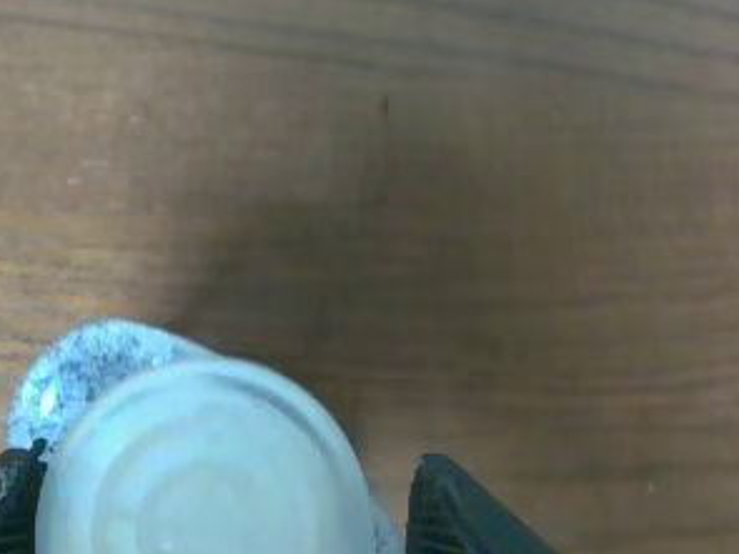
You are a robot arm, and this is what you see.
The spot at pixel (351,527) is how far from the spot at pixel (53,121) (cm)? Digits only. 20.9
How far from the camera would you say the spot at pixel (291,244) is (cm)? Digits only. 26.0
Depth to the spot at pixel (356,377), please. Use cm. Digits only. 25.5
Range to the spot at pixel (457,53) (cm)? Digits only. 28.6
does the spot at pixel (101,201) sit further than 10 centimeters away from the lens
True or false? true
